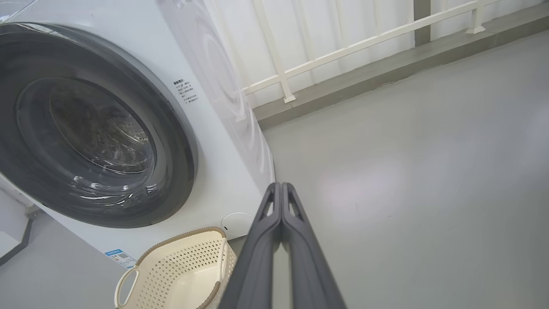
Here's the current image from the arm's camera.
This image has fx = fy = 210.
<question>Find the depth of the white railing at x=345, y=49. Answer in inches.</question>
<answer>42.7 in</answer>
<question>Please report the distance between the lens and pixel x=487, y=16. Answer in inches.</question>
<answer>40.5 in</answer>
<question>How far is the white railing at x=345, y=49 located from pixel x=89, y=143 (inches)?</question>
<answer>44.8 in</answer>
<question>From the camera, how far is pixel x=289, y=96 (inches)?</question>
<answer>45.1 in</answer>
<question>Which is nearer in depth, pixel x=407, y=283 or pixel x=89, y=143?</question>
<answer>pixel x=407, y=283</answer>
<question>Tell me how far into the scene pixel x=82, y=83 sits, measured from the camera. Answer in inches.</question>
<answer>14.4 in</answer>
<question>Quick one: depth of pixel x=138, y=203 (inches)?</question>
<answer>19.5 in</answer>
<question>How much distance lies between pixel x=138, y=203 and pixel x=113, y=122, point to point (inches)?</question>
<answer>7.6 in</answer>
